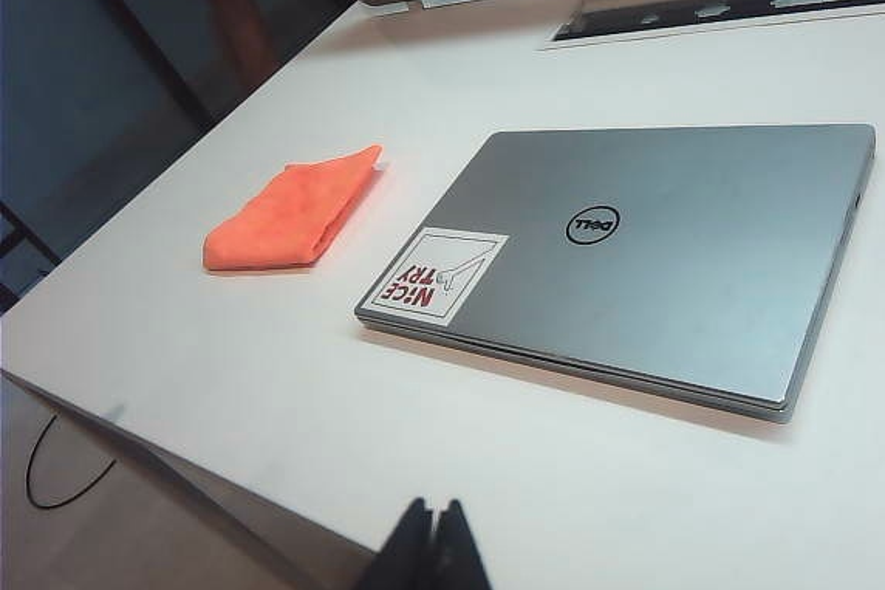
Bucketing x into two bins where bin 0 is the left half, which does the laptop fall in, column 0 or column 1?
Answer: column 1
With a left-right mirroring error, which side of the gripper would the laptop show up on in the camera image, right or left?
Answer: left
